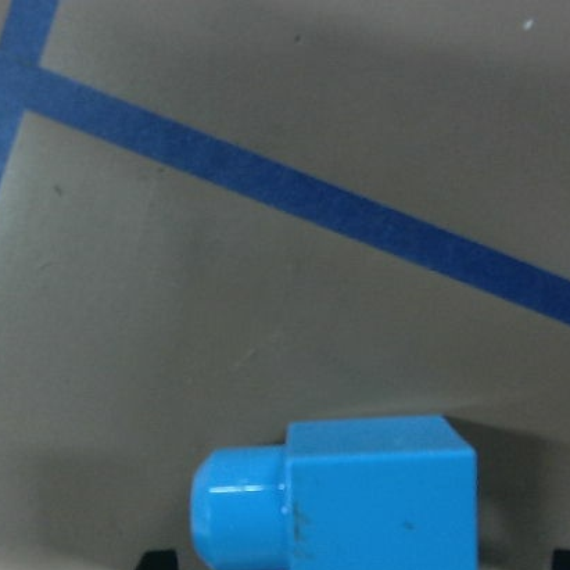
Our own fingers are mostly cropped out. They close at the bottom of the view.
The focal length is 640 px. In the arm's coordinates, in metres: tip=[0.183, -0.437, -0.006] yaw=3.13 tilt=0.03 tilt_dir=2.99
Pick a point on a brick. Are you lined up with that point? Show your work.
Brick: pixel (358, 541)
Where the gripper would land: (369, 565)
Gap right in the picture ≈ -0.005 m
Gap up in the picture ≈ 0.024 m
Picture right, in the arm's axes = (cos(yaw), sin(yaw)) = (cos(3.13), sin(3.13)) = (-1.000, 0.012)
Picture up, in the arm's axes = (-sin(yaw), cos(yaw)) = (-0.012, -1.000)
Move = gap right · picture right + gap up · picture up = -0.005 · (-1.000, 0.012) + 0.024 · (-0.012, -1.000) = (0.005, -0.024) m
New position = tip + move = (0.183, -0.437) + (0.005, -0.024) = (0.188, -0.461) m
Distance to move = √(0.005² + (-0.024)²) = 0.025 m
Lined up (within 0.02 m)? 0.025 ≥ 0.02, so no
